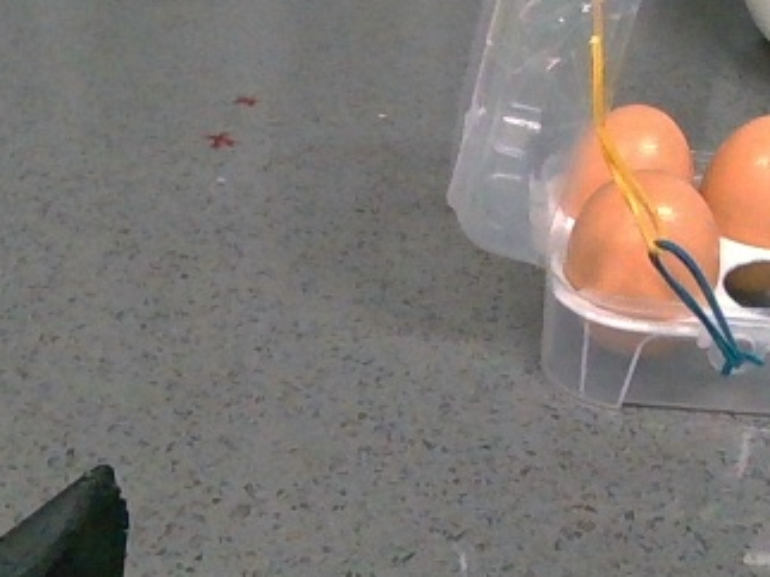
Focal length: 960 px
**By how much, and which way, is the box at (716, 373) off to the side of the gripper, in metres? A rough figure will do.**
right by 0.07

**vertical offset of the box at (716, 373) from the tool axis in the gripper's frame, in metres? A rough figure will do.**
down by 0.08

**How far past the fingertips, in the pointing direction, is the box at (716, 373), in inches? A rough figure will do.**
5

